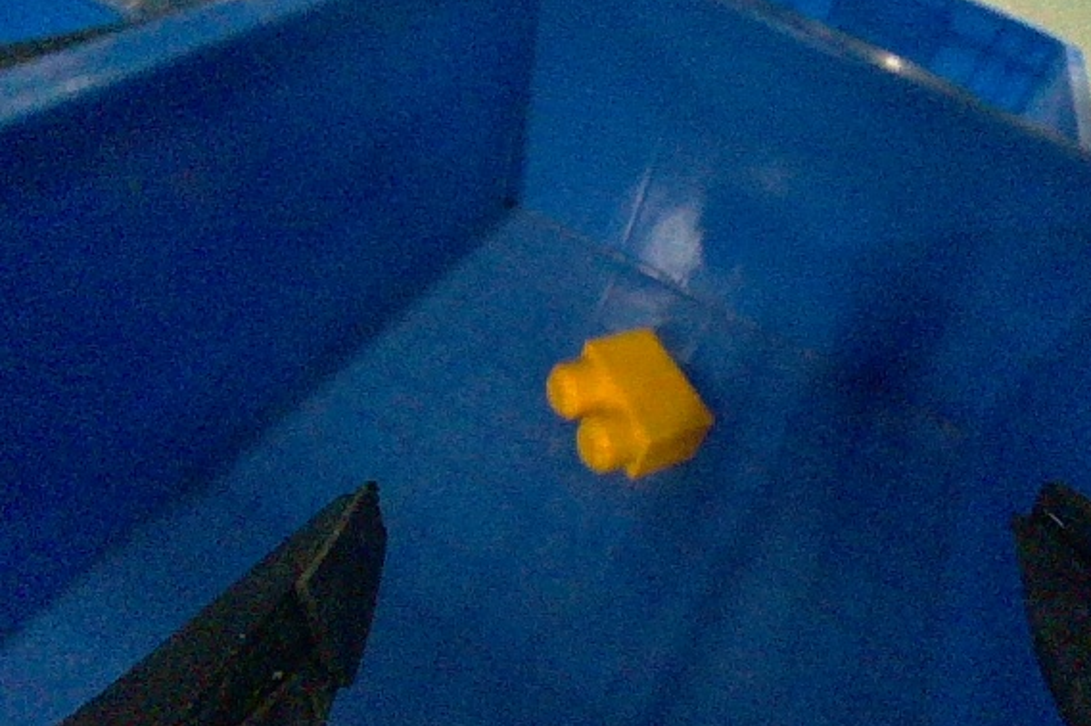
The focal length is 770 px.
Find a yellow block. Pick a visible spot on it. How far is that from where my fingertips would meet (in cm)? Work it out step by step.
Where the fingertips would meet: at (698, 522), depth ≈ 10.0 cm
Yellow block: at (631, 407), depth ≈ 34.8 cm
Forward = object depth − fingertip depth = 34.8 − 10.0 = 24.8 cm
Right of the fingertips ≈ -0.9 cm
Down from the fingertips ≈ 0.4 cm
Total distance = √(forward² + right² + down²) = √(24.8² + (-0.9)² + 0.4²) = 24.8 cm
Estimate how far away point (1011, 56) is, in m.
0.712
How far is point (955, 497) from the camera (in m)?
0.398
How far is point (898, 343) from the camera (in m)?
0.423
